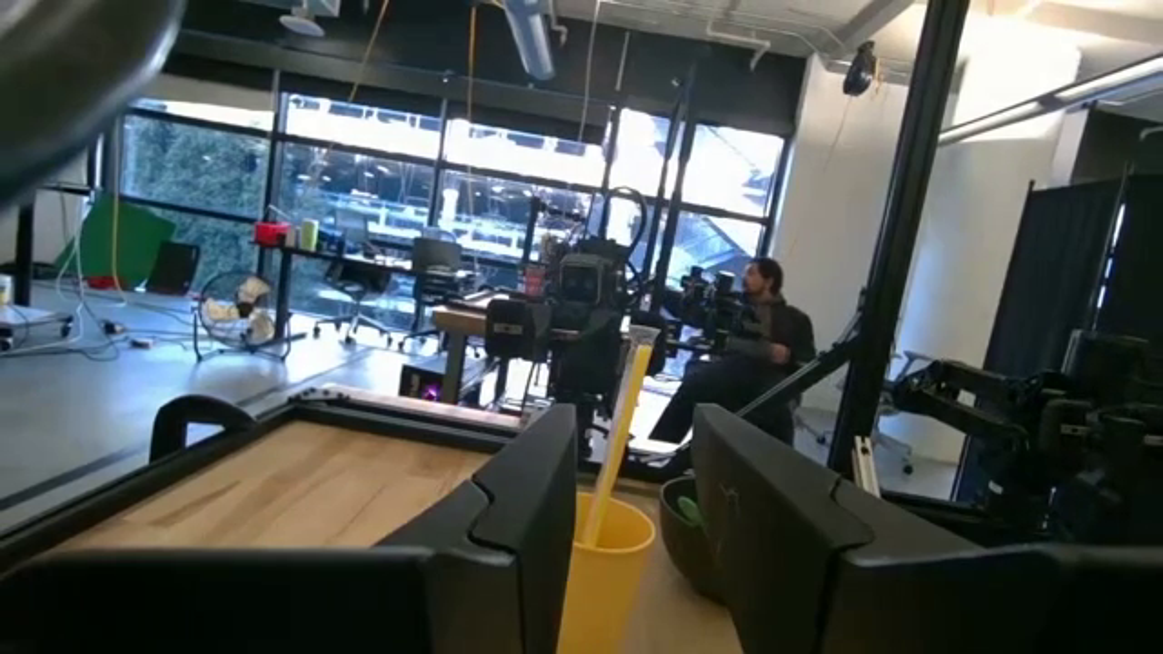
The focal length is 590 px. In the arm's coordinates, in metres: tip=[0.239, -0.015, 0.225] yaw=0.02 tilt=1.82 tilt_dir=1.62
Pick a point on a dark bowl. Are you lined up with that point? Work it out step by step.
Dark bowl: pixel (687, 547)
Spot straight below the gripper: below the image
Error right in the image: about 0.102 m
Error up in the image: about 0.368 m
Image right, in the arm's axes = (cos(yaw), sin(yaw)) = (cos(0.02), sin(0.02)) = (1.000, 0.020)
Image up, in the arm's axes = (-sin(yaw), cos(yaw)) = (-0.020, 1.000)
Move = error right * image right + error up * image up = 0.102 * (1.000, 0.020) + 0.368 * (-0.020, 1.000) = (0.095, 0.370) m
New position = tip + move = (0.239, -0.015) + (0.095, 0.370) = (0.334, 0.355) m
Distance to move = sqrt(0.095^2 + 0.370^2) = 0.382 m
Lined up (within 0.02 m)? 0.382 >= 0.02, so no
